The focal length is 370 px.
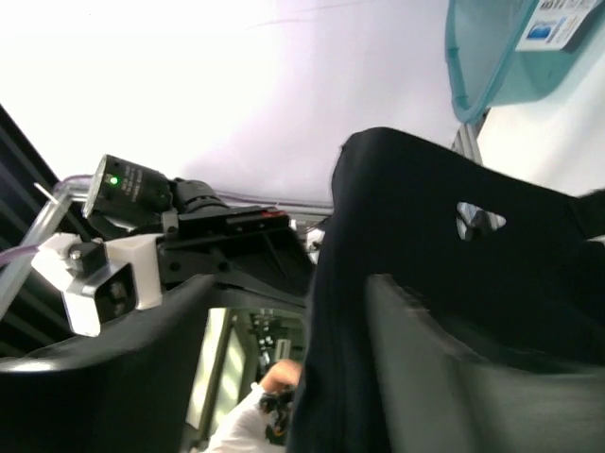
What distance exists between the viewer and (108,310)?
23.6cm

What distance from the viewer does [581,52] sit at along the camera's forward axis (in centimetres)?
34.7

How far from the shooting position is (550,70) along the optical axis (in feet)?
1.190

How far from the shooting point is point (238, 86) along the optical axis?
669 millimetres

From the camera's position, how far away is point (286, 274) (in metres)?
0.263

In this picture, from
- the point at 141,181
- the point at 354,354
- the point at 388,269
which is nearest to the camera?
the point at 354,354

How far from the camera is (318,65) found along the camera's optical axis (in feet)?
2.035

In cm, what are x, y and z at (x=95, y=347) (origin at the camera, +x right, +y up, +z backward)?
(-4.2, -2.4, -7.5)

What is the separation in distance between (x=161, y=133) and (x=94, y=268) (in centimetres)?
60.9

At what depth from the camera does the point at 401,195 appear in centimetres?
17.8

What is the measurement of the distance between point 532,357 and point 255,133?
732mm

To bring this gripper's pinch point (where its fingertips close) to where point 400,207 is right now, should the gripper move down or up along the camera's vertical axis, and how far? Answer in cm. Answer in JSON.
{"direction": "up", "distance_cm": 3.1}

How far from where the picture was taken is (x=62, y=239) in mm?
247

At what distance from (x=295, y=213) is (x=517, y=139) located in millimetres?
514

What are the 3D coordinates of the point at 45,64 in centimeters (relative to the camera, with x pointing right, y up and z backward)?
(-46.8, 30.2, -66.8)

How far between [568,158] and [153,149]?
29.85 inches

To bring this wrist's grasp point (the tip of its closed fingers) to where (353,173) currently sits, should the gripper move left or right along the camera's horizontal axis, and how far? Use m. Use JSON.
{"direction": "right", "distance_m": 0.029}

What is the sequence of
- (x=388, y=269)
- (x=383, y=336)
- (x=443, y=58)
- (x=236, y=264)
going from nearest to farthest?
(x=383, y=336)
(x=388, y=269)
(x=236, y=264)
(x=443, y=58)

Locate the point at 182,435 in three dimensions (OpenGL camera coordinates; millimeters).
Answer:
(-32, -56, -99)

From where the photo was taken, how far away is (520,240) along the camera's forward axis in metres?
0.193

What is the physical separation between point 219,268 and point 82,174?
831 mm

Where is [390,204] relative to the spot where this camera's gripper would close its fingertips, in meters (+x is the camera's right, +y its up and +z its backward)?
(0.046, 0.032, -0.027)

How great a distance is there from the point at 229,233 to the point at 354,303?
147 mm

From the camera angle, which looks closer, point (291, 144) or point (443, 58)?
point (443, 58)

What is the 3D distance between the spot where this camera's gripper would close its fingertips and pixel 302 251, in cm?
13.4

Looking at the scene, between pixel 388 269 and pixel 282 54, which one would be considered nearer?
pixel 388 269

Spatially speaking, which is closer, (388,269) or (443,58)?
(388,269)
